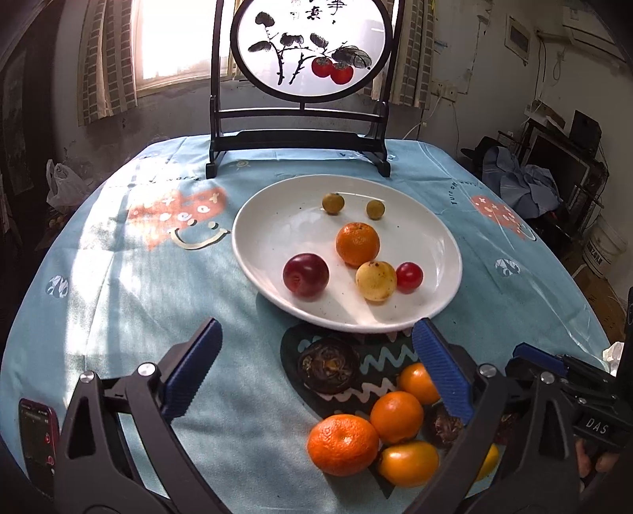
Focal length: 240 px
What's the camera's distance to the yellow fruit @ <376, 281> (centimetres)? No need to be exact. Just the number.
20
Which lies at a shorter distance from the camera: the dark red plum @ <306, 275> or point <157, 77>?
dark red plum @ <306, 275>
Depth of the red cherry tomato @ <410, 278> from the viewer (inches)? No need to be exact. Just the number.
9
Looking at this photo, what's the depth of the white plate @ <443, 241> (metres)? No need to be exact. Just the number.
0.27
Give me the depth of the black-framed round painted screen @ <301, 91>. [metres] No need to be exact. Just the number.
0.40
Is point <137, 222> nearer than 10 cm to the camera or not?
No.
